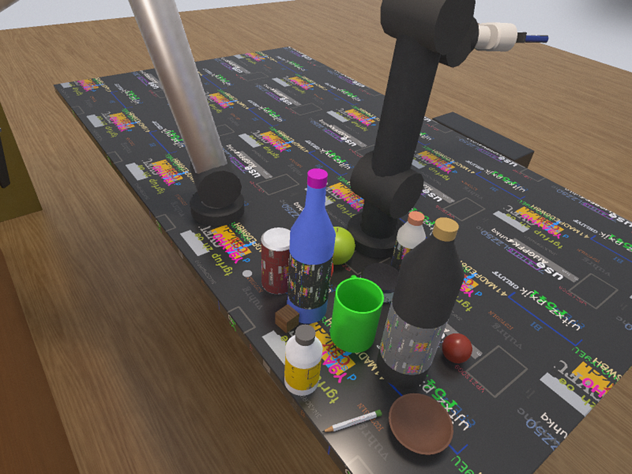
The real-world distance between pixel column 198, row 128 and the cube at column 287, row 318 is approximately 0.416 m.
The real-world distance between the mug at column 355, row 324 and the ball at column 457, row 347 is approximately 0.179 m.
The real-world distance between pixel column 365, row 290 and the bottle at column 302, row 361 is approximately 0.193 m.
